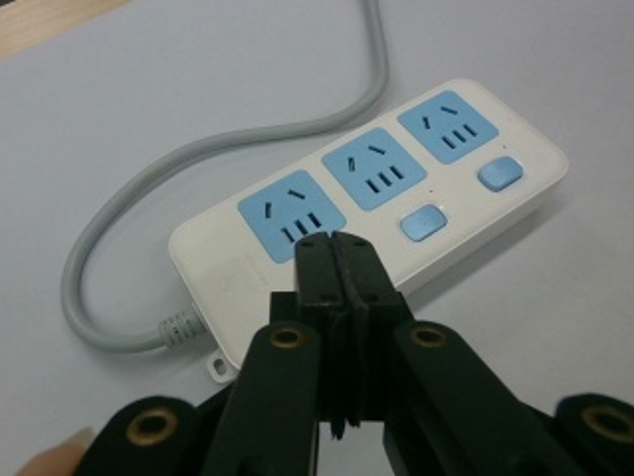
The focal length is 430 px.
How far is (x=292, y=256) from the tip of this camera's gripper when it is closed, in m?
0.06

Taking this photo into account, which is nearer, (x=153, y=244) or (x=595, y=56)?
(x=153, y=244)

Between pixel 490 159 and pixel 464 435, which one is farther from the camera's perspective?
pixel 490 159

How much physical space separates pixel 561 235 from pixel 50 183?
258 mm

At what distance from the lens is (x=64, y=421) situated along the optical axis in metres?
0.16

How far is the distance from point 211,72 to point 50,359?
0.595 feet

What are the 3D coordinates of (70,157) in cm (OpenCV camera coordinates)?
(-13.6, -4.4, 22.9)

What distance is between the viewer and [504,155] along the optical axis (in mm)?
192

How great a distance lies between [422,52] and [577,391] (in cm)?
20.2

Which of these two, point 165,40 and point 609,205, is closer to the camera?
point 609,205

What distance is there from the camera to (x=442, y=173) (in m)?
0.19

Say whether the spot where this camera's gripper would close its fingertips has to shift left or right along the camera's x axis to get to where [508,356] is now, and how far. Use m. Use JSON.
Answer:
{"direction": "right", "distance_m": 0.074}

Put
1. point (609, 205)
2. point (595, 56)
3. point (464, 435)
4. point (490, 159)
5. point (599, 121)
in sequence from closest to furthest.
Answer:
point (464, 435), point (490, 159), point (609, 205), point (599, 121), point (595, 56)

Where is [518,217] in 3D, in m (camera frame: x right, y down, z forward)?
(0.088, -0.009, 0.193)

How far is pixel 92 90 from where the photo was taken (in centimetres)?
25.4

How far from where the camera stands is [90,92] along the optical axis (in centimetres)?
25.3

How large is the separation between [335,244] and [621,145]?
20.4cm

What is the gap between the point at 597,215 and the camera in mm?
211

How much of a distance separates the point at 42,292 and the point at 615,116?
0.31 meters

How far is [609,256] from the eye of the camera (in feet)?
0.66

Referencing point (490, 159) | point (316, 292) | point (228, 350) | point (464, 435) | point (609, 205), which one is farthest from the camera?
point (609, 205)

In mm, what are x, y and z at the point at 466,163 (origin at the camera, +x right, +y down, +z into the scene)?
(64, -32, 189)

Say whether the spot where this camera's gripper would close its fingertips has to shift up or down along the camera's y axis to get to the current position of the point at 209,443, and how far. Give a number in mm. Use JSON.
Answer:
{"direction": "down", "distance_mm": 21}

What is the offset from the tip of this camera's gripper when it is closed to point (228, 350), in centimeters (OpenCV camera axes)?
(-3.5, 3.2, 3.7)

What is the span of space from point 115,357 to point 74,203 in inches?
3.45

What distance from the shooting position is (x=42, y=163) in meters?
0.23

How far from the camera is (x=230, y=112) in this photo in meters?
0.24
